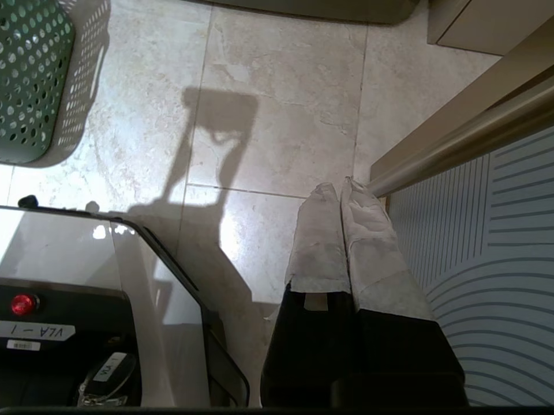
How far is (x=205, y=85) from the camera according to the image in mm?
795

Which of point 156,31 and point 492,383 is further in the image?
point 156,31

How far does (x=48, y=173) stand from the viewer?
0.78 metres

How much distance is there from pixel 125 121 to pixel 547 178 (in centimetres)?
75.6

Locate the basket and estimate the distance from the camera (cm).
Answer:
[1, 81], 60.6 cm

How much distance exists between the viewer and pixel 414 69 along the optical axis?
31.34 inches

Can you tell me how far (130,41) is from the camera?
80.3cm

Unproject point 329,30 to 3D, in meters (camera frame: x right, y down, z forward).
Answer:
(0.115, -0.389, 0.804)

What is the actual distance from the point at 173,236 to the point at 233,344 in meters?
0.25

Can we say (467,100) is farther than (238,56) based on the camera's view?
No

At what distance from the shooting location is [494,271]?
0.30 metres

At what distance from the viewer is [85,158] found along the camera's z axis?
782 millimetres

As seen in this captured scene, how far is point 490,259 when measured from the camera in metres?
0.31

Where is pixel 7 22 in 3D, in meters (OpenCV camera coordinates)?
(-0.410, -0.284, 0.597)

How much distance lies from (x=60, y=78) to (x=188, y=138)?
273 mm

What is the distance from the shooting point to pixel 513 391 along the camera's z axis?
0.26 meters

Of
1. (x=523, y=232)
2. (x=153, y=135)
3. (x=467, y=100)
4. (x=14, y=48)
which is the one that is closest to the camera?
(x=523, y=232)

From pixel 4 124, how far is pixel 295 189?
510 millimetres
